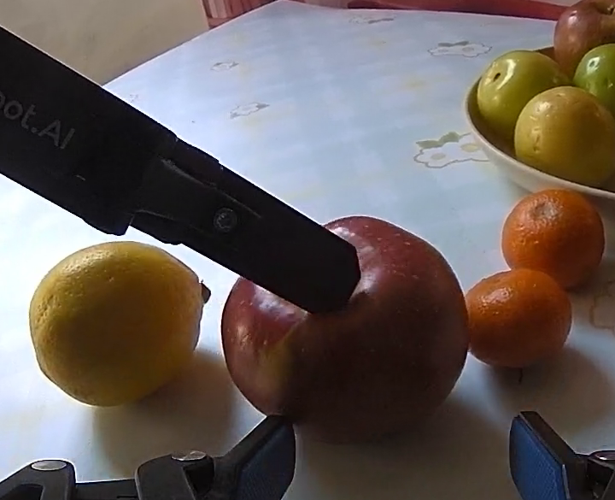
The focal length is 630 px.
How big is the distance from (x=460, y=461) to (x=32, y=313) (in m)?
0.146

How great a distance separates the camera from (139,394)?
0.685 ft

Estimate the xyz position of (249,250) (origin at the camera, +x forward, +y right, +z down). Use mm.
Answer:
(132, -12, 0)

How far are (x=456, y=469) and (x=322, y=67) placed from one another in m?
0.358

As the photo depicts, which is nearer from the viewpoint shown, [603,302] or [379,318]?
[379,318]

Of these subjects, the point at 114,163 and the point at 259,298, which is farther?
the point at 259,298

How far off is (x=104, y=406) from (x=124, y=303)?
0.040 m

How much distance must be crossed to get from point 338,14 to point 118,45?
0.597 meters

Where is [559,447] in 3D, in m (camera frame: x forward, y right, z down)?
(0.102, 0.044, 0.035)

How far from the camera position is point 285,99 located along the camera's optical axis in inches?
16.69

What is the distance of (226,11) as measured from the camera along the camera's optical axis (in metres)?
0.858

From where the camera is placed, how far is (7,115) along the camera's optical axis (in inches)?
3.43

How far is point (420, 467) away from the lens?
0.173 meters

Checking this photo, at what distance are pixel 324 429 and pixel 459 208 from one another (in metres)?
0.151

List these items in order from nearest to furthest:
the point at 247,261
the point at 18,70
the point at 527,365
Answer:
1. the point at 18,70
2. the point at 247,261
3. the point at 527,365

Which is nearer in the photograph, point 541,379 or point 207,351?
point 541,379

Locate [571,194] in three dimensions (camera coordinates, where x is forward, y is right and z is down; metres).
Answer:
(0.214, 0.094, -0.021)

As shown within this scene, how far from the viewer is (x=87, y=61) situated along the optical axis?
1.041 metres

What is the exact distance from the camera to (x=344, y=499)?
171 mm

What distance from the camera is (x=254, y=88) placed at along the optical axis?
45.5 cm

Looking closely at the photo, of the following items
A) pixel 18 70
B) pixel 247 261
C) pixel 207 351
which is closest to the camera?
pixel 18 70

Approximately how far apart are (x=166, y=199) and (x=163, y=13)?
103.6cm

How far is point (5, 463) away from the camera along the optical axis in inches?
8.20
